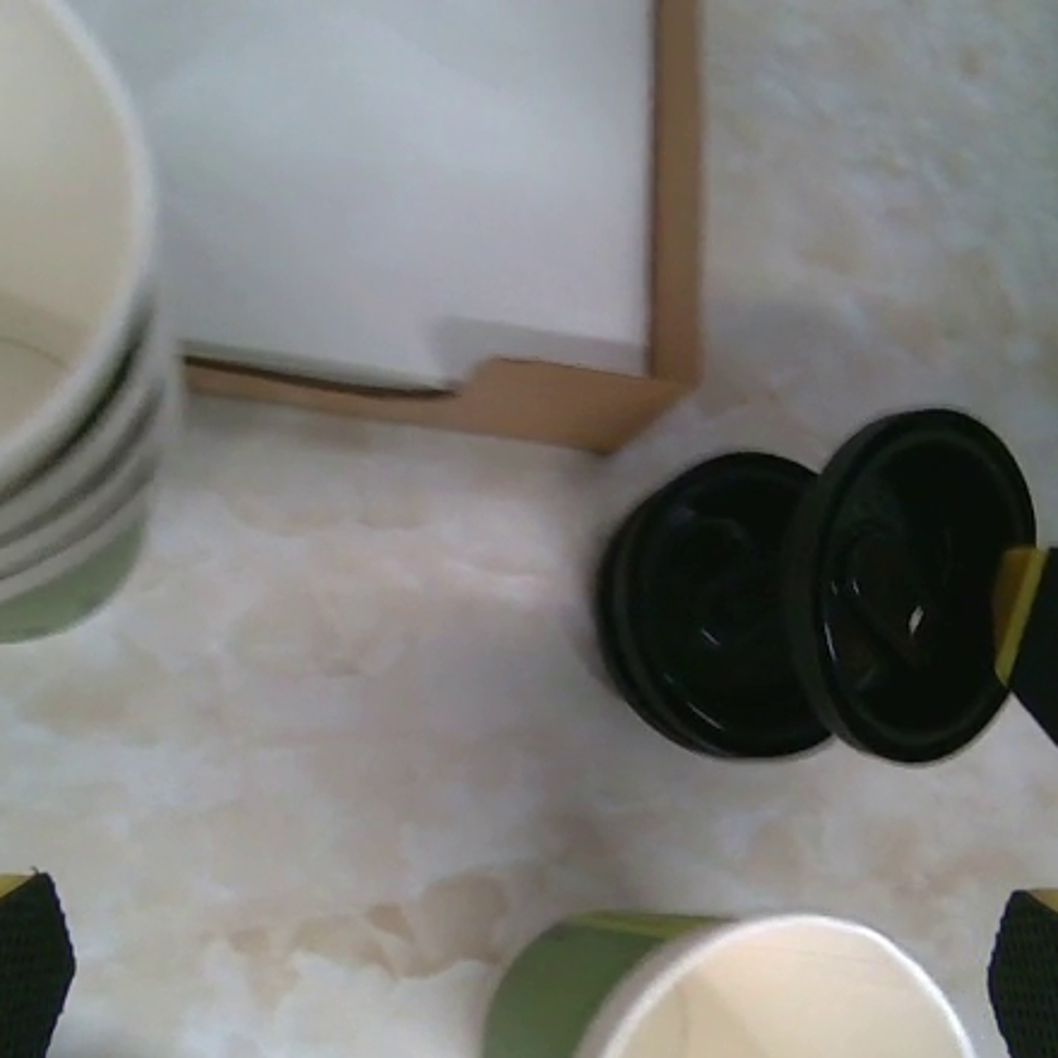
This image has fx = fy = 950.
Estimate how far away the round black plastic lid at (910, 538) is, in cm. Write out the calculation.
True size ≈ 8.7 cm
Edge pixels: (873, 754), (933, 411)
Size in pixels = sqrt((933 - 873)^2 + (754 - 411)^2) = 348 px
Depth = focal length * true size / size in pixels = 950 * 8.7 / 348 = 23.8 cm
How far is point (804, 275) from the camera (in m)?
0.348
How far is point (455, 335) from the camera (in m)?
0.267
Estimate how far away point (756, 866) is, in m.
0.295
